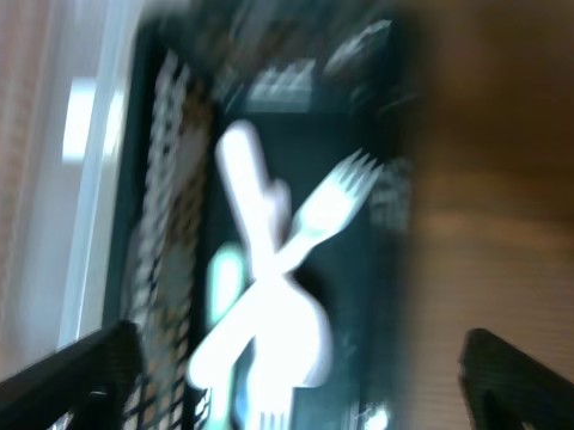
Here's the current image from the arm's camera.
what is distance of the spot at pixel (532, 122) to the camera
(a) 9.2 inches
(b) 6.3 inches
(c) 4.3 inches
a
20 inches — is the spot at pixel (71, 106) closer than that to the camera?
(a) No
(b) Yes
b
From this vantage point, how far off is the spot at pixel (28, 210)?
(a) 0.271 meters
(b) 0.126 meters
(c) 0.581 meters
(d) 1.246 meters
a
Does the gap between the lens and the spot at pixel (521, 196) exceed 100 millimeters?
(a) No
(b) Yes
b
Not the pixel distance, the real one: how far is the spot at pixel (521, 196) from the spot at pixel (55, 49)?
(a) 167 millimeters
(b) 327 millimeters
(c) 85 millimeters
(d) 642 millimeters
b
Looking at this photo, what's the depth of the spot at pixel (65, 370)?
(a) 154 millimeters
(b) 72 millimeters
b
